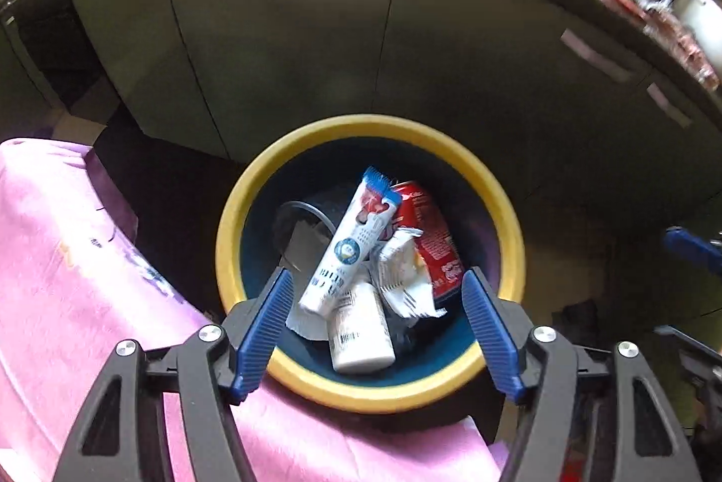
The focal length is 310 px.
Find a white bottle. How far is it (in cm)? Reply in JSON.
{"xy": [360, 334], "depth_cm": 20.6}
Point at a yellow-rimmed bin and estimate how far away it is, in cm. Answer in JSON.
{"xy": [370, 126], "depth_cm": 26.4}
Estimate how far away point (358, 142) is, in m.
0.281
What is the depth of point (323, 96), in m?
0.574
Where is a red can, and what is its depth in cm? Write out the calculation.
Location: (430, 229)
Endpoints: (399, 183), (456, 290)
Size in the image = sqrt((456 - 399)**2 + (290 - 183)**2) = 121 px
True size ~ 10.9 cm
Depth = focal length * true size / size in the image = 310 * 10.9 / 121 = 27.9 cm
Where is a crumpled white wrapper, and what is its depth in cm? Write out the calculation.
Location: (405, 269)
Endpoints: (391, 236), (415, 321)
Size in the image = sqrt((415 - 391)**2 + (321 - 236)**2) = 88 px
True size ~ 7.2 cm
Depth = focal length * true size / size in the image = 310 * 7.2 / 88 = 25.4 cm
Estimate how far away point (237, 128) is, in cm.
73.7
